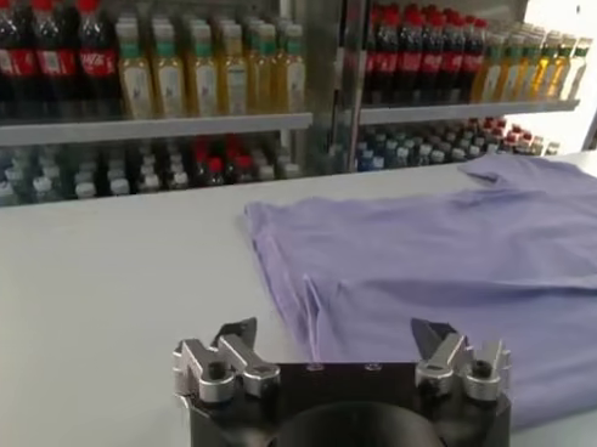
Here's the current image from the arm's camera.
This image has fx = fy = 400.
which farther the spot at x=27, y=28 or the spot at x=176, y=255: The spot at x=27, y=28.
the spot at x=253, y=310 observed depth: 298 millimeters.
true distance the spot at x=229, y=100 to the spot at x=253, y=310: 751 millimeters.
the spot at x=229, y=100 depth estimate: 949 millimeters.
the spot at x=192, y=286 camera depth: 317 millimeters.
the spot at x=479, y=205 or the spot at x=314, y=276 farther away: The spot at x=479, y=205.
the spot at x=192, y=286 distance from the spot at x=479, y=205: 334 millimeters.
